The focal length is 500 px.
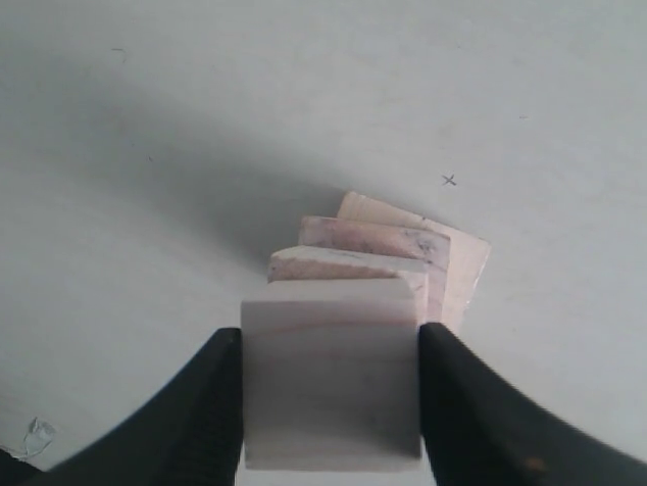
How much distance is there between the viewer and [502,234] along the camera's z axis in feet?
1.08

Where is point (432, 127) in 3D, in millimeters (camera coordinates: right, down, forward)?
(72, -77, 333)

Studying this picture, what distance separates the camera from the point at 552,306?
32.7 centimetres

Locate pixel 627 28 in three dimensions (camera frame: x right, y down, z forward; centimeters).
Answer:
(18.9, -13.4, 31.1)

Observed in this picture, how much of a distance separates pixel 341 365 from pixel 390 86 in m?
0.26

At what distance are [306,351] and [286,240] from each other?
240 millimetres

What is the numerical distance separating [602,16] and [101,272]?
1.250 ft

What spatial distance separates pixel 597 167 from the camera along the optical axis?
0.32 metres

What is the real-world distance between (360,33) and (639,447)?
32.1 cm

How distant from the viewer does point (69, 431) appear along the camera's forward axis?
0.39m

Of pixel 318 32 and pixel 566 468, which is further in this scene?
pixel 318 32

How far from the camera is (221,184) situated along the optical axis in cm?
35.7

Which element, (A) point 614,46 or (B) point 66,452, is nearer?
(A) point 614,46

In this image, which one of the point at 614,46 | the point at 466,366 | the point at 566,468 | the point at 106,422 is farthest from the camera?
the point at 106,422

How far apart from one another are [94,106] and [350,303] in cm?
33.1

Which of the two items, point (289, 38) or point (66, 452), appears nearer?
point (289, 38)

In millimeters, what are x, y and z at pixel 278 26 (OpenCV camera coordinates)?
(-32, -151, 346)

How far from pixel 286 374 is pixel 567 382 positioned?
0.905 feet

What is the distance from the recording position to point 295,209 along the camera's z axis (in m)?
0.35

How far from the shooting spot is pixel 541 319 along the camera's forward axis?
32.8 centimetres

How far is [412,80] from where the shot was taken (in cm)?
33.3

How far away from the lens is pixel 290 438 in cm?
11.5

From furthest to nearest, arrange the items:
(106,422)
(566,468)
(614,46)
(106,422)
(614,46)
(566,468)
